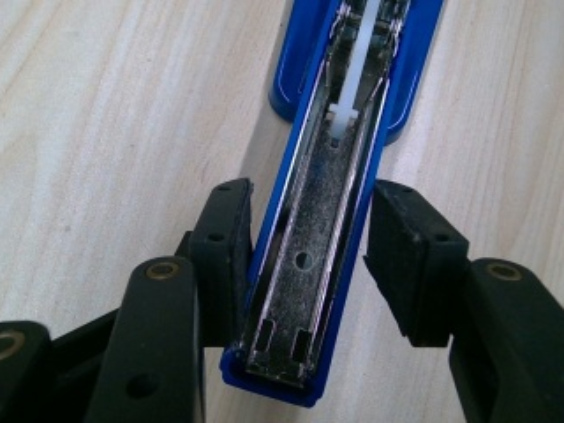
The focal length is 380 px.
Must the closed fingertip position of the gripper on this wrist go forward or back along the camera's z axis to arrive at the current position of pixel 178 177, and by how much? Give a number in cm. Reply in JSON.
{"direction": "forward", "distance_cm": 2.0}

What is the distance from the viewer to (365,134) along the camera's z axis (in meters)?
0.099

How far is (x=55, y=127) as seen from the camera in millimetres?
130

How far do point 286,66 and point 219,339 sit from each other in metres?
0.096

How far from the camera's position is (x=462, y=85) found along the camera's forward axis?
149 mm

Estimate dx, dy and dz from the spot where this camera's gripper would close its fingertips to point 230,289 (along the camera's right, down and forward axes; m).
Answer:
(-0.021, 0.014, -0.035)

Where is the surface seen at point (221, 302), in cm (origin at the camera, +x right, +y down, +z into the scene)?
(-1.2, 1.8, 7.7)

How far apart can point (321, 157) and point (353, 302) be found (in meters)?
0.057

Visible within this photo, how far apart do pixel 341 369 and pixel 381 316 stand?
0.88 inches

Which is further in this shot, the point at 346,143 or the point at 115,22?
the point at 115,22

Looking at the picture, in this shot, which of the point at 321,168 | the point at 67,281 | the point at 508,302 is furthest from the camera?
the point at 67,281

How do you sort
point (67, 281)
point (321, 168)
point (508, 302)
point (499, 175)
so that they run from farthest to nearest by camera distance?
point (499, 175) > point (67, 281) > point (321, 168) > point (508, 302)

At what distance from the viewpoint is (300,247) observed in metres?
0.094

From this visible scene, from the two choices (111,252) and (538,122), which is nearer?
(111,252)

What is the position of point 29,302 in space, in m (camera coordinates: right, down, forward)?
(-0.079, 0.029, 0.120)

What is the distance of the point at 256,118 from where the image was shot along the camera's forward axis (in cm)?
13.8

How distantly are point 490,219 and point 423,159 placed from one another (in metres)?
0.033

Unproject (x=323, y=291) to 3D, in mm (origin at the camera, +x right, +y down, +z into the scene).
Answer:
(10, 19, 92)

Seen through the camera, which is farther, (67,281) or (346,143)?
(67,281)

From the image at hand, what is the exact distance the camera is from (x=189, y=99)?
13.6cm

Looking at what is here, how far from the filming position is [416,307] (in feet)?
0.252

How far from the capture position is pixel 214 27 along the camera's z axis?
0.466 feet

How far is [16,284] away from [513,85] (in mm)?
194

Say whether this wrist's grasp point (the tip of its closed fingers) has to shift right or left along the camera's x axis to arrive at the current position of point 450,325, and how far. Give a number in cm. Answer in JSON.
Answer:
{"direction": "right", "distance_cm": 2.3}

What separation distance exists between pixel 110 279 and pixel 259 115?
7.5cm

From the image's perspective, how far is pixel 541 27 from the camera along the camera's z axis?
15.7 centimetres

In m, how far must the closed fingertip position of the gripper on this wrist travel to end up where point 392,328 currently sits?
0.050
